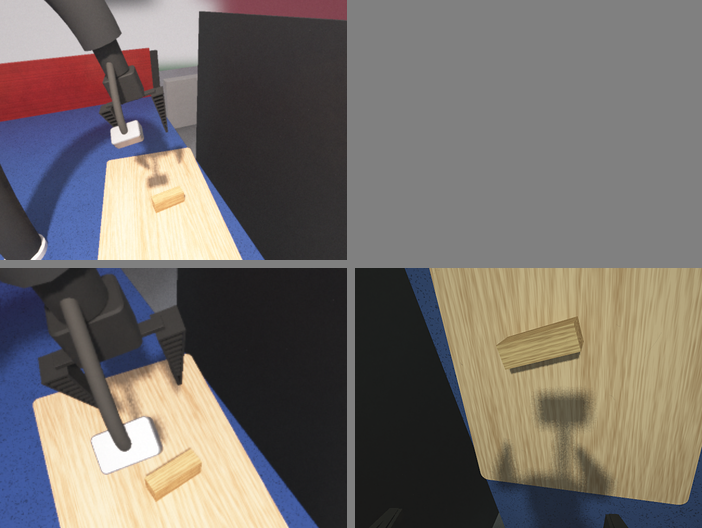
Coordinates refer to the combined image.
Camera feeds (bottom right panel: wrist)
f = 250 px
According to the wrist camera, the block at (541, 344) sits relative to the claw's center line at 4.6 centimeters up.
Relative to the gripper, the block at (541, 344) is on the right.
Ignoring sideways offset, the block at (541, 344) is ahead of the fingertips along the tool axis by 20.3 centimeters.
